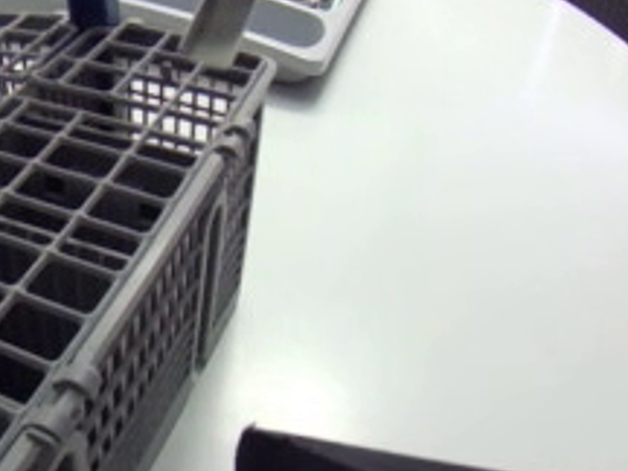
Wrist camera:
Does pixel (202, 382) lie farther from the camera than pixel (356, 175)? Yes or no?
No
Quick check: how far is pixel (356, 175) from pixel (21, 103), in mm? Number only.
244
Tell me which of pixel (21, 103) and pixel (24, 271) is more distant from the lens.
pixel (21, 103)
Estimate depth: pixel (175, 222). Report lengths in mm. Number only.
164
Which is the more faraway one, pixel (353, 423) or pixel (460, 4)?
pixel (460, 4)
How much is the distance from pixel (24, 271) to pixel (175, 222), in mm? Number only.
40
